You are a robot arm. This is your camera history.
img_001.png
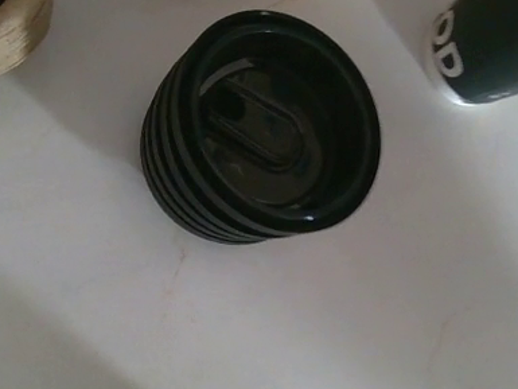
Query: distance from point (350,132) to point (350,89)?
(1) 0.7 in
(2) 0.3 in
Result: 1
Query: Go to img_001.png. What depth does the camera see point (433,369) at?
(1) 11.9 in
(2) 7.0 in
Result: 1
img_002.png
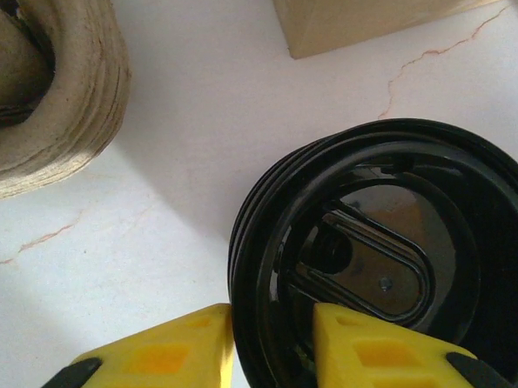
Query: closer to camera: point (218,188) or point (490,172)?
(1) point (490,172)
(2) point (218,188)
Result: 1
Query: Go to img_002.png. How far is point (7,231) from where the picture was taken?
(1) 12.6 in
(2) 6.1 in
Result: 2
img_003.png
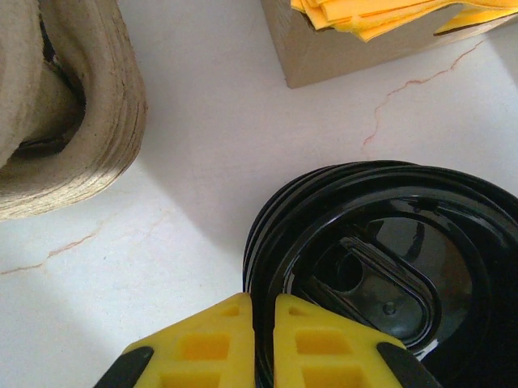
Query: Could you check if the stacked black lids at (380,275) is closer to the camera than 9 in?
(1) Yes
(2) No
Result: 1
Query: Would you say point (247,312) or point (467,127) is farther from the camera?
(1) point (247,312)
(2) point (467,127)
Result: 2
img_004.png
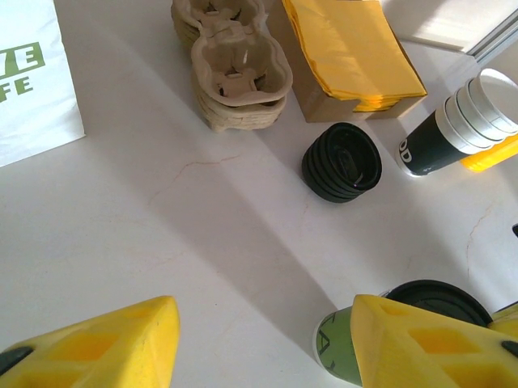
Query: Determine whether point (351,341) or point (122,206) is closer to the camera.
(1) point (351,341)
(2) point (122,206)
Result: 1
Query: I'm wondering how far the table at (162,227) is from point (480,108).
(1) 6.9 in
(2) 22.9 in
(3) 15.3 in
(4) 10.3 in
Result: 3
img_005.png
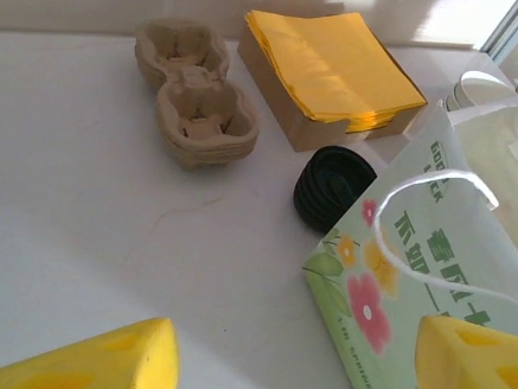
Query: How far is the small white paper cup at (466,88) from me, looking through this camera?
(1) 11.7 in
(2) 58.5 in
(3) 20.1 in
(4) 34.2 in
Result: 3
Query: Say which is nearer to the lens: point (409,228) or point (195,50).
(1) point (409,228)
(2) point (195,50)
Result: 1
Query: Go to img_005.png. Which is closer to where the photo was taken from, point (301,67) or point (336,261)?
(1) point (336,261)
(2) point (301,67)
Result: 1
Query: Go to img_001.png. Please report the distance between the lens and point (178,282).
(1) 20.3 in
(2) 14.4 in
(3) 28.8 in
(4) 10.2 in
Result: 4
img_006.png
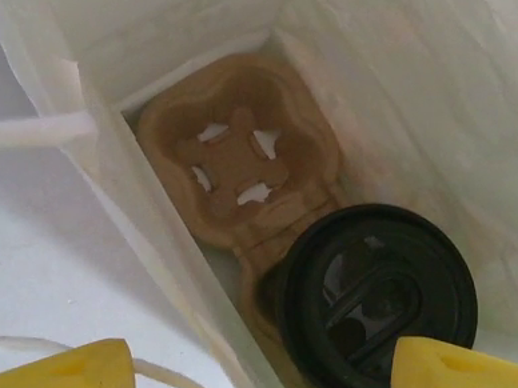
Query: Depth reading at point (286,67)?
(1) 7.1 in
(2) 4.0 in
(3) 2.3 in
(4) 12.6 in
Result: 4
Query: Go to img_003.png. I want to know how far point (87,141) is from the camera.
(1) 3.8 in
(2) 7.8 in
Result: 1
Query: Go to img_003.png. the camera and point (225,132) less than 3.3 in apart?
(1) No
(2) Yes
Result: 1
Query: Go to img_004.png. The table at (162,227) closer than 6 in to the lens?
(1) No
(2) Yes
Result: 1
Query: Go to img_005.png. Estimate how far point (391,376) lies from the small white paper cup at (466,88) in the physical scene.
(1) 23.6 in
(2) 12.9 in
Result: 2
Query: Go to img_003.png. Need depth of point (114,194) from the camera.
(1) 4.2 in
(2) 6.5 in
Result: 2
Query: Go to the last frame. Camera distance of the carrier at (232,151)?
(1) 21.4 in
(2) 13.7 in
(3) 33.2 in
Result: 2
